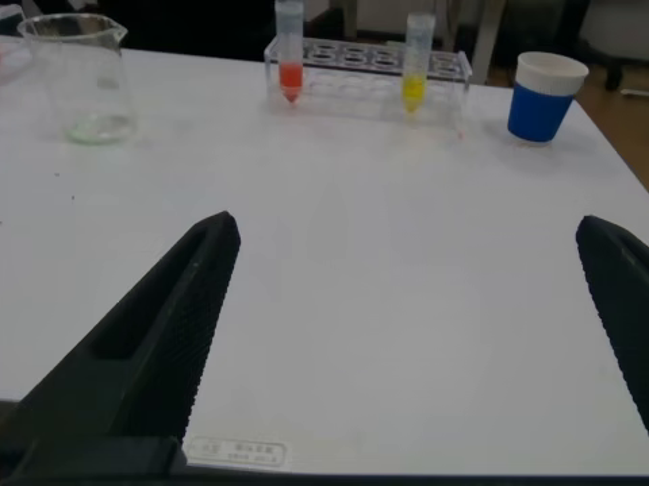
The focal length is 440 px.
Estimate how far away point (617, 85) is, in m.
2.73
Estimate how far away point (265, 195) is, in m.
0.41
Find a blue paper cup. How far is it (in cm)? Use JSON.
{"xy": [550, 74], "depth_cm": 46.5}
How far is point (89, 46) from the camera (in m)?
0.40
